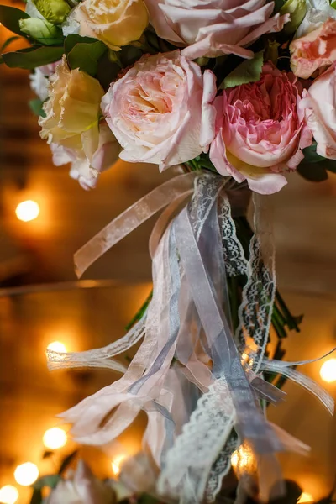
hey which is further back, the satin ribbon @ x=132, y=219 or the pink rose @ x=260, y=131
The satin ribbon is further.
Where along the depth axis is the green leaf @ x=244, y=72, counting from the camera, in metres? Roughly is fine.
Roughly 0.64 metres from the viewpoint.
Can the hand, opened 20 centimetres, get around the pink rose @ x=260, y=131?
Yes
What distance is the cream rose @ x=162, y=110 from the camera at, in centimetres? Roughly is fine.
About 66 centimetres from the camera.
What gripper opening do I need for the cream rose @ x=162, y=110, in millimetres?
Close to 89 millimetres.
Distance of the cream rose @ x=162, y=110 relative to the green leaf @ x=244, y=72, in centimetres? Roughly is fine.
They're about 7 centimetres apart.
